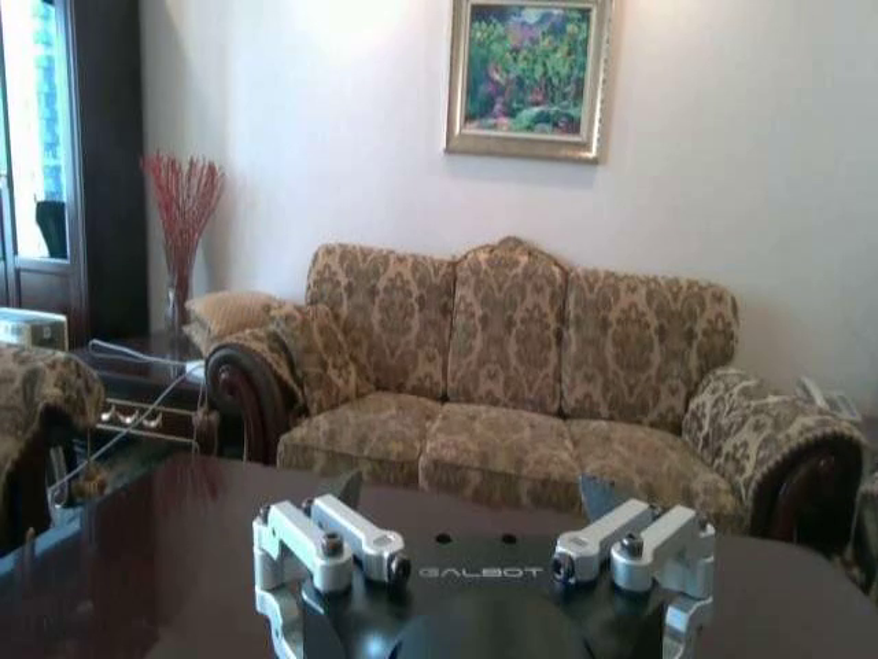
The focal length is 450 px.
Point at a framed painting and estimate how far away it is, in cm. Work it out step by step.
Location: (528, 58)
Edge pixels: (451, 73), (604, 81)
Apparent size = sqrt((604 - 451)**2 + (81 - 73)**2) = 153 px
Actual size ~ 78.7 cm
Depth = focal length * actual size / apparent size = 450 * 78.7 / 153 = 231.5 cm
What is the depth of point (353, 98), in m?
2.475
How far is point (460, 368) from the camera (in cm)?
215.8
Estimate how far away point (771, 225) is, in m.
2.219
